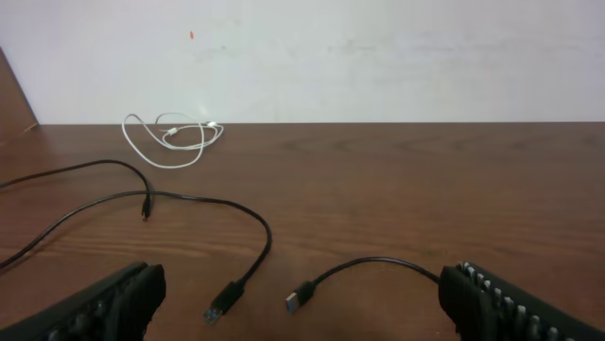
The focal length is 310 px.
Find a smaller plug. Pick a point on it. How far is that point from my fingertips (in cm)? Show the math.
Where the fingertips would meet: pixel (301, 280), depth: about 9.5 cm
Smaller plug: pixel (299, 297), depth: about 26.8 cm
Ahead = object depth - fingertip depth = 26.8 - 9.5 = 17.3 cm
Right of the fingertips: about -0.4 cm
Down from the fingertips: about 7.7 cm
Straight-line distance = sqrt(ahead^2 + right^2 + down^2) = sqrt(17.3^2 + (-0.4)^2 + 7.7^2) = 18.9 cm
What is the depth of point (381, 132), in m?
0.574
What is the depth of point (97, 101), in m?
0.600
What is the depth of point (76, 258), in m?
0.317
